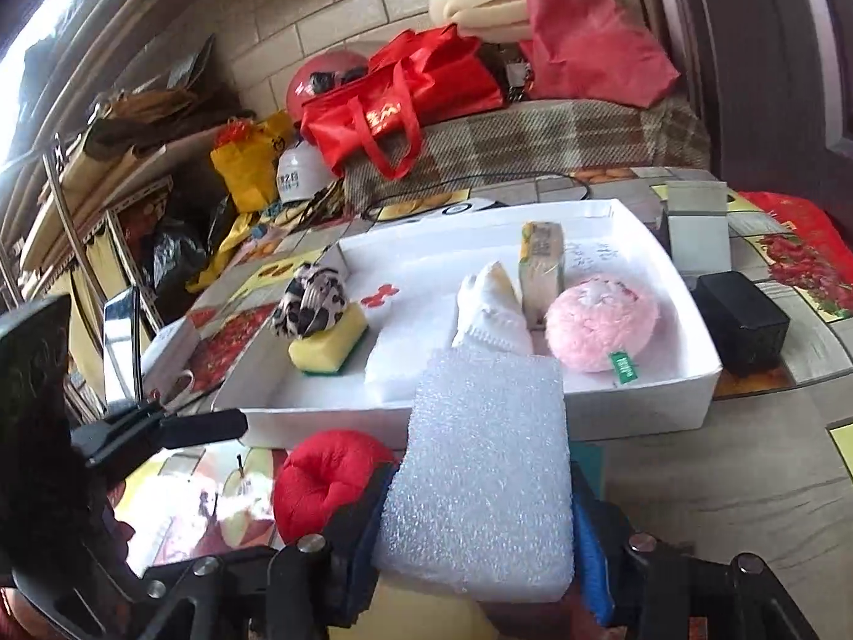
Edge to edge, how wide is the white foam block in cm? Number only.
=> 4.9
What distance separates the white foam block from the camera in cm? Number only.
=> 10.4
